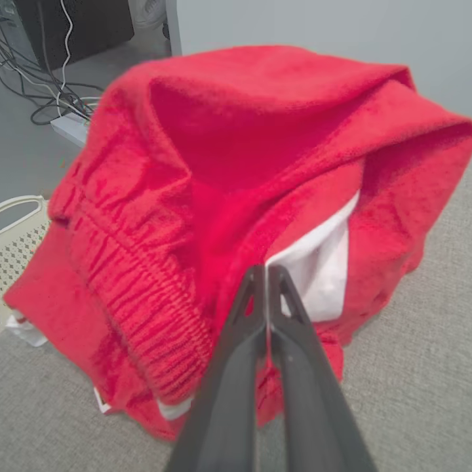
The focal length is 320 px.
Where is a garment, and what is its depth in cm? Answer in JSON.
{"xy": [273, 156], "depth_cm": 12.0}
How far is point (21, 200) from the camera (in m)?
0.515
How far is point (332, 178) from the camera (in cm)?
11.4
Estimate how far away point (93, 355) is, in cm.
12.5
